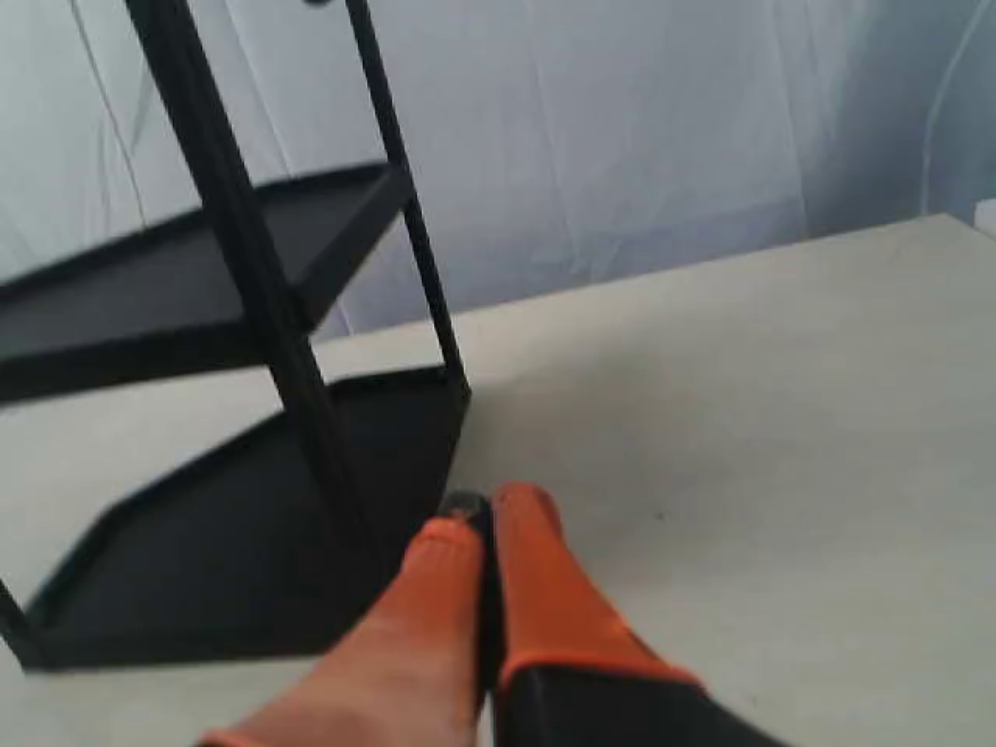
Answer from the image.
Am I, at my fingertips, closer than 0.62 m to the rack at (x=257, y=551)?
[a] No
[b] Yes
[b]
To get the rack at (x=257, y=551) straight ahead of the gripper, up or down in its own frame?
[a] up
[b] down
[b]
